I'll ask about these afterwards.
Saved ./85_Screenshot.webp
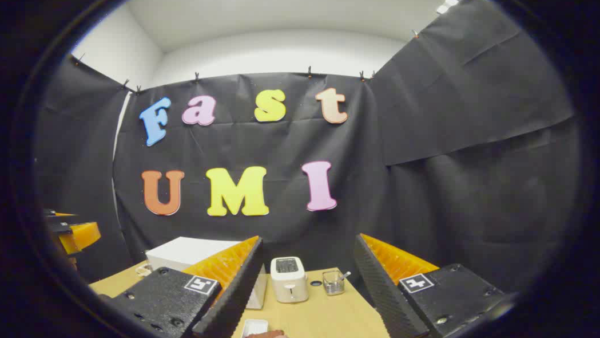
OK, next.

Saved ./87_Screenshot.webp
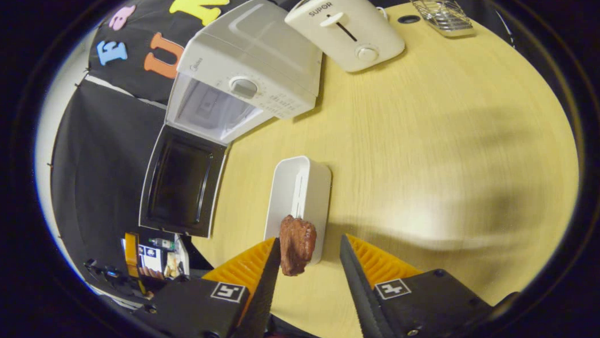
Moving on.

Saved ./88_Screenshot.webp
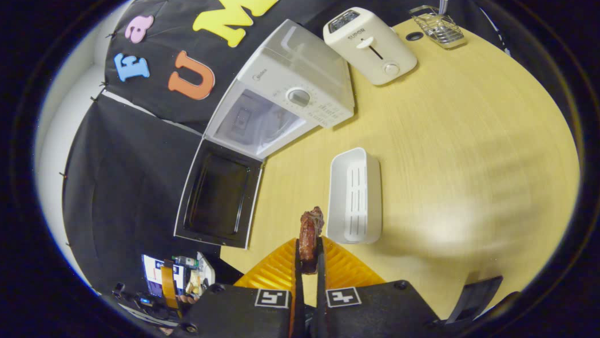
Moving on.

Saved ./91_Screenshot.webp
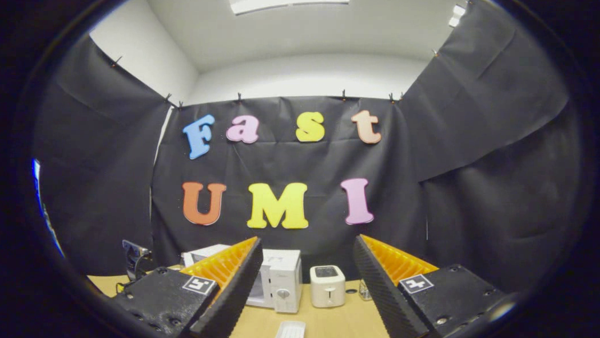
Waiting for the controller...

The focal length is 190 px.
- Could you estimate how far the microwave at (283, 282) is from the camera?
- 48 cm.
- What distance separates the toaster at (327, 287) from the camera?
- 53 cm.
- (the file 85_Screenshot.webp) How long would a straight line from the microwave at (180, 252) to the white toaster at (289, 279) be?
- 43 cm.
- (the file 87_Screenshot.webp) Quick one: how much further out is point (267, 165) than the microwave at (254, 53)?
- 17 cm.
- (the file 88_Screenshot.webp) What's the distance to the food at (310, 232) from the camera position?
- 12 cm.
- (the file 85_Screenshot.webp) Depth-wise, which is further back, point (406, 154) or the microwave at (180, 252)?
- Point (406, 154).
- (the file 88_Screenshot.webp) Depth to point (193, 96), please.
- 87 cm.
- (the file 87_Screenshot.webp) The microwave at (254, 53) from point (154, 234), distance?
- 170 cm.
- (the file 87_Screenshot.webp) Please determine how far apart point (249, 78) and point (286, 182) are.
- 18 cm.
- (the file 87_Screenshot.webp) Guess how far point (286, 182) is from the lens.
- 28 cm.
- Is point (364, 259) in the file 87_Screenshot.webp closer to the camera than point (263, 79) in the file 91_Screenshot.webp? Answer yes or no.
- Yes.
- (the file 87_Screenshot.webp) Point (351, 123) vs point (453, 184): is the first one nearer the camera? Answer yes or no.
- No.
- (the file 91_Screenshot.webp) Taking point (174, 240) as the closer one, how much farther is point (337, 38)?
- 94 cm.
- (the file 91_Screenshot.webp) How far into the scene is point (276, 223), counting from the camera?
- 103 cm.
